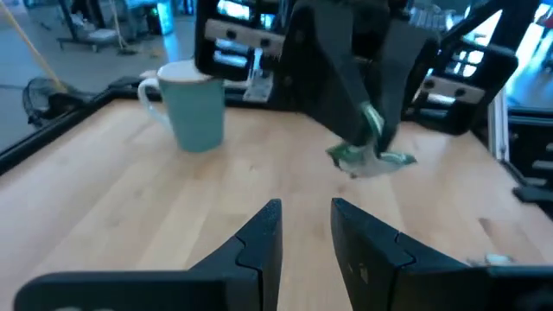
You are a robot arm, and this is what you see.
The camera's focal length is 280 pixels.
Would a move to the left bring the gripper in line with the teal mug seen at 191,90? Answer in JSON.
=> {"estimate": true}
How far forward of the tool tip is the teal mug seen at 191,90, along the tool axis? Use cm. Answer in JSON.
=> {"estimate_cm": 28.9}
